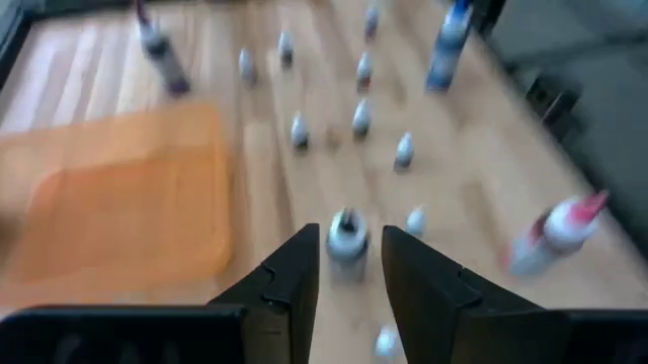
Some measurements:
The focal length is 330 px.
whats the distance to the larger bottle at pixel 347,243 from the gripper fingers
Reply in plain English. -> The separation between the fingertips and the larger bottle at pixel 347,243 measures 0.136 m.
